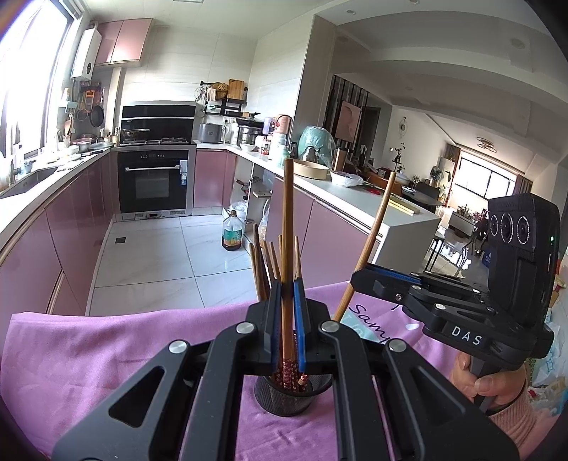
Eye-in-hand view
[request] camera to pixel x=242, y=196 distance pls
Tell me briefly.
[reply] Roughly 1.91 m from the viewpoint.
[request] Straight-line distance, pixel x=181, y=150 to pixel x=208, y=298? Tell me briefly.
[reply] ~1.45 m
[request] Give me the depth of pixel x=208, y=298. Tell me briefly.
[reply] Pixel x=208, y=298 sits about 1.31 m away.
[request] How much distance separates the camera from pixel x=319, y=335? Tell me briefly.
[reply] It's about 0.07 m away.
